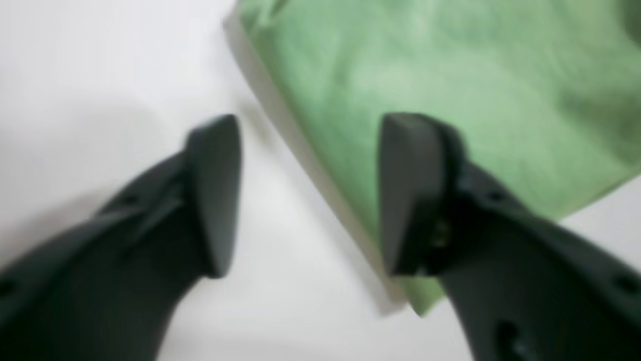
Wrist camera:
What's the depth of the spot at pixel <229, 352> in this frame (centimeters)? 19.8
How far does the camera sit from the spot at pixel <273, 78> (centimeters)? 17.8
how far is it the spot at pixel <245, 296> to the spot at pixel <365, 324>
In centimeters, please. 6.2
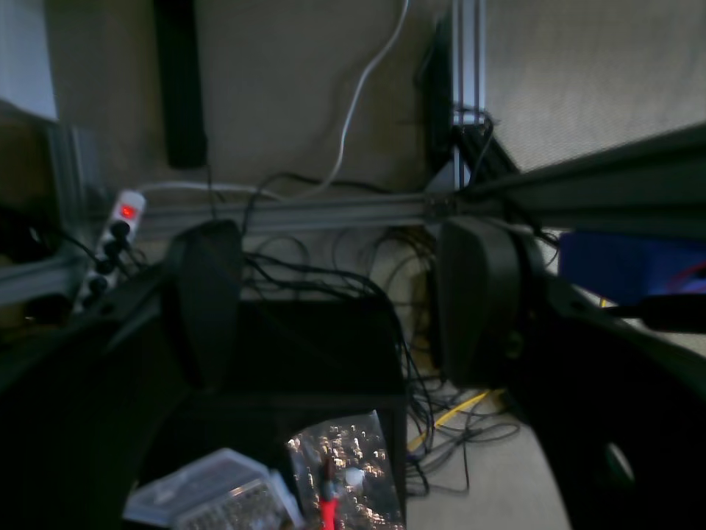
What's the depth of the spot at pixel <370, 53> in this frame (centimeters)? 89.3
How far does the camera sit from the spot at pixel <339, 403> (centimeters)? 42.3
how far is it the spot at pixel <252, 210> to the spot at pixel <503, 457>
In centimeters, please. 87.5
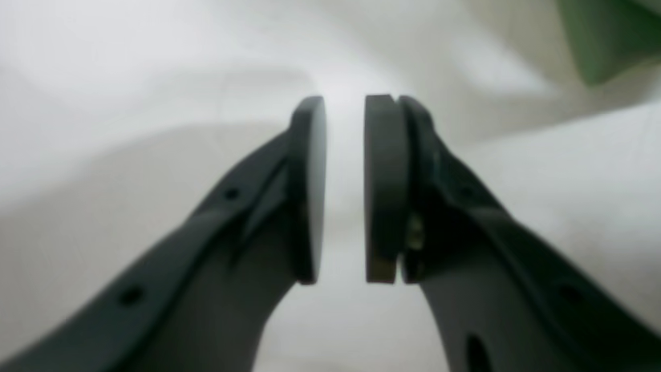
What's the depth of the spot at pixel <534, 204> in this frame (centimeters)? 15.3
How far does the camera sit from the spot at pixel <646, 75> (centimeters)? 13.6
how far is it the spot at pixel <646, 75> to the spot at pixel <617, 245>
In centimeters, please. 6.1
